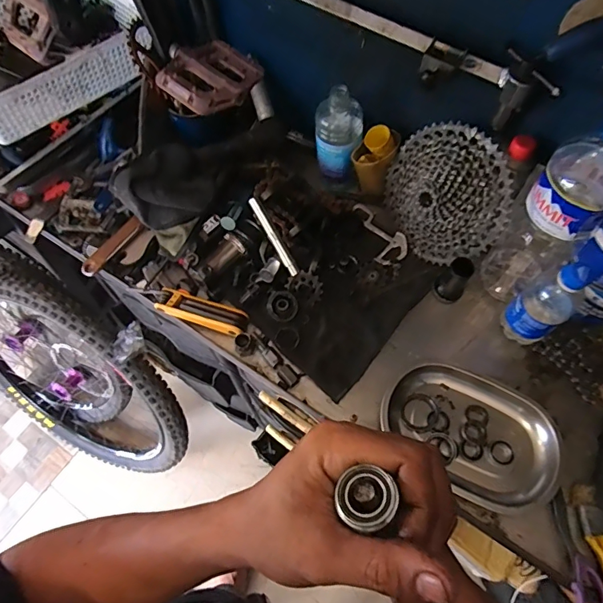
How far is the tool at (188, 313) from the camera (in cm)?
65.2
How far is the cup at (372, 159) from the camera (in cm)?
71.6
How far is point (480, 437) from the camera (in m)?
0.556
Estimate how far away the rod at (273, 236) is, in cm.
66.1
